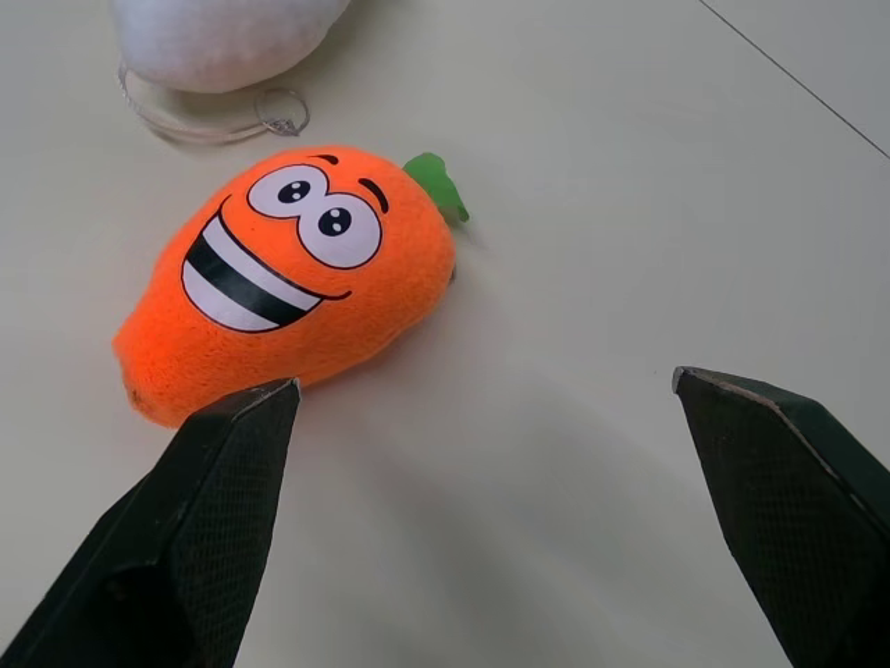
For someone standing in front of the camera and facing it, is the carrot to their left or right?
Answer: right
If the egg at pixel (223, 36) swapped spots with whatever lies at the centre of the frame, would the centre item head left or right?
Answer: left
